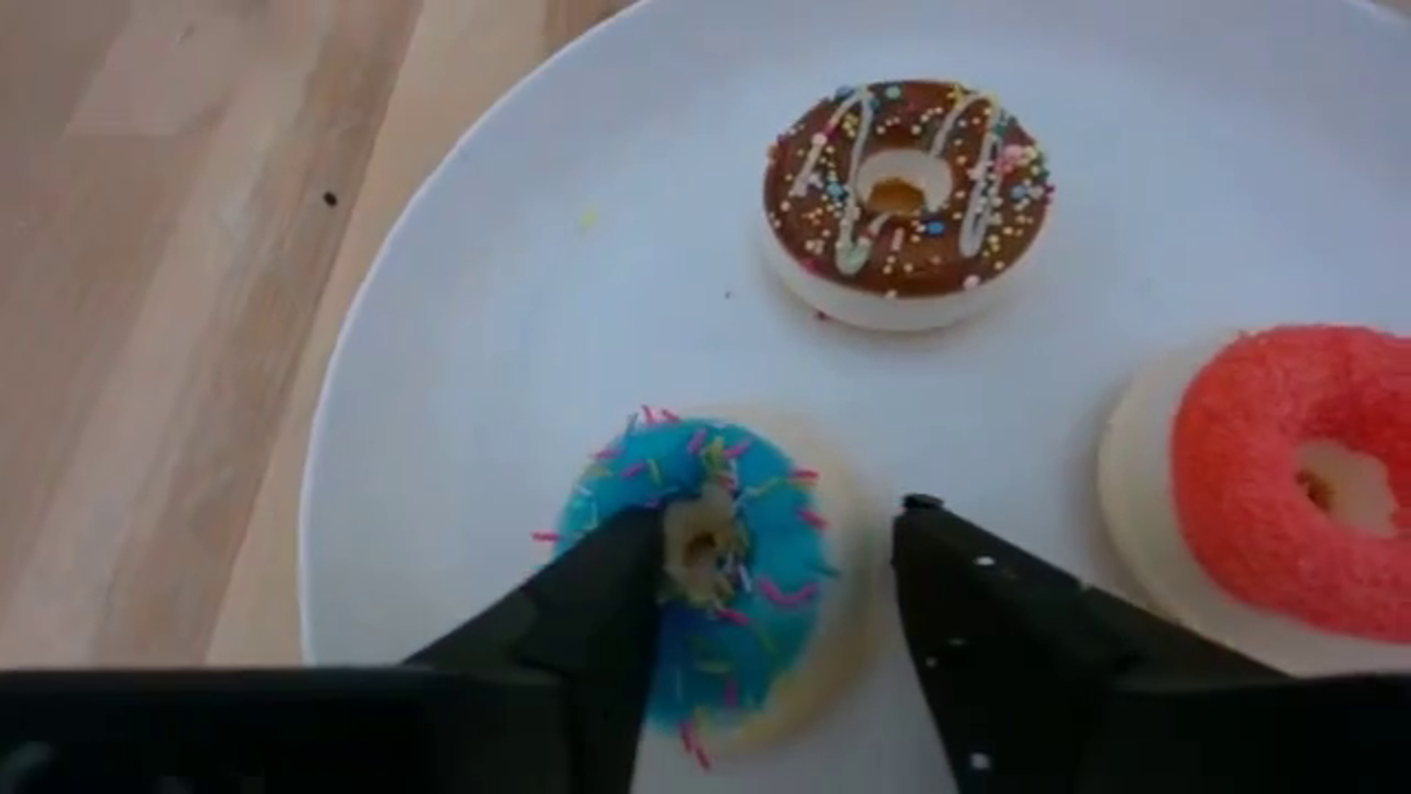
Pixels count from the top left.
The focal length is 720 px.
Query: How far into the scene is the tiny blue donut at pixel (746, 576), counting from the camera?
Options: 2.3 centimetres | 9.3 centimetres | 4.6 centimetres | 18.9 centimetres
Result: 9.3 centimetres
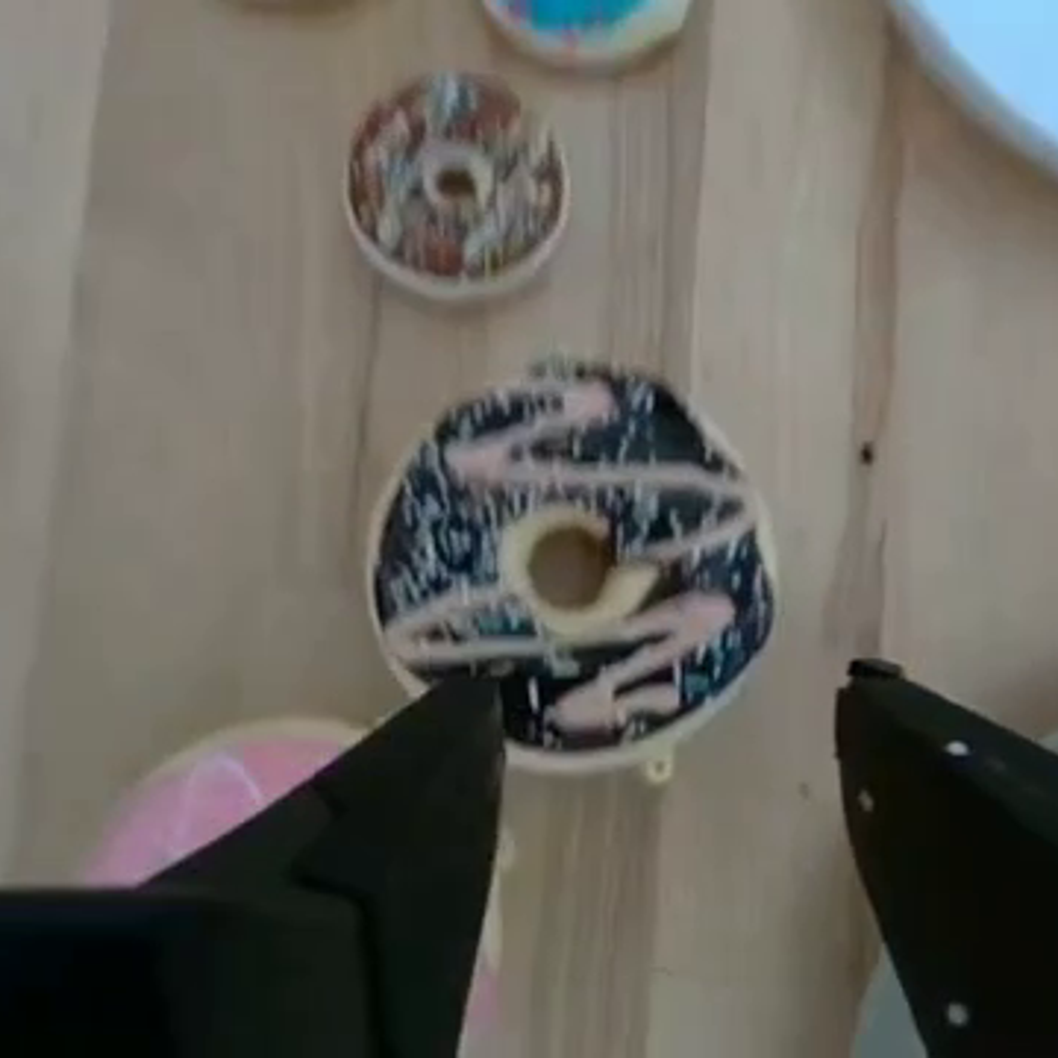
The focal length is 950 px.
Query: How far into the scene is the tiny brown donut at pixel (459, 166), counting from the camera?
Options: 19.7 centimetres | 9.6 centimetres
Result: 19.7 centimetres
